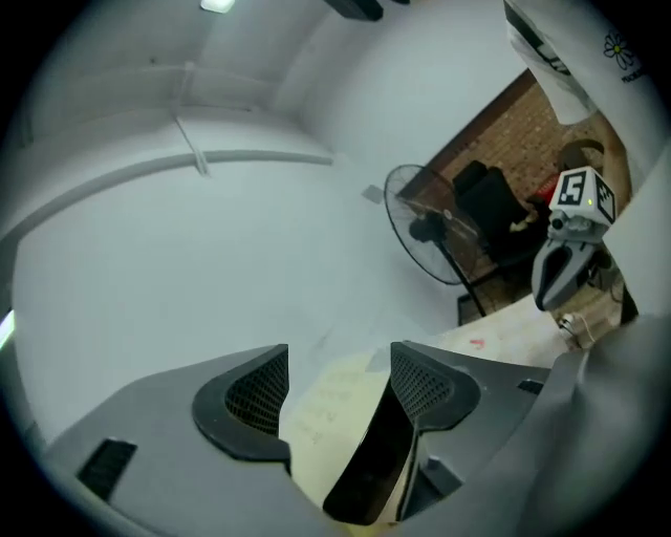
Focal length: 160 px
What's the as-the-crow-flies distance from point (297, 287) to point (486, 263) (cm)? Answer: 205.3
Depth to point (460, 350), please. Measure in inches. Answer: 14.7
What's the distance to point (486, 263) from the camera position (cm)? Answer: 144.8
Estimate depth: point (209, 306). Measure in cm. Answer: 37.2
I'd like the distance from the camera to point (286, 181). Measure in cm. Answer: 90.6
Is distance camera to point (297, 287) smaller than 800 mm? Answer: Yes
